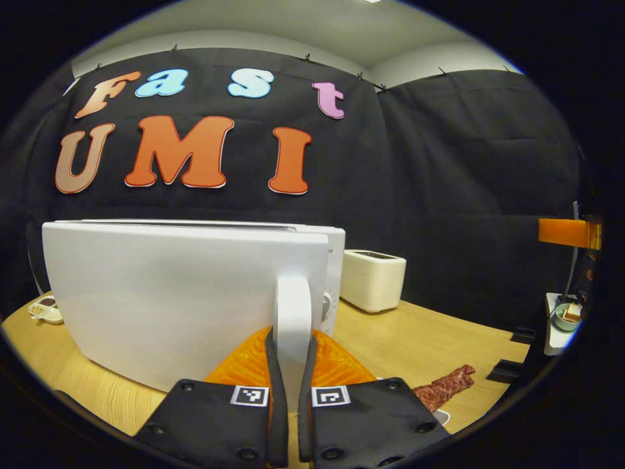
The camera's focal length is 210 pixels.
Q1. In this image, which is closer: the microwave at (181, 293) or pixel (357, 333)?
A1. The microwave at (181, 293)

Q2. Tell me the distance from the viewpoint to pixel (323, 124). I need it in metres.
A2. 0.80 m

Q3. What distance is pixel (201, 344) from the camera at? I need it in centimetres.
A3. 12 cm

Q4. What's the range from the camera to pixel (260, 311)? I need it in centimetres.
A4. 13 cm

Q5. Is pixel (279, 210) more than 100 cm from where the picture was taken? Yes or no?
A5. No

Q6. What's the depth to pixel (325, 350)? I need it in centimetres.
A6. 10 cm

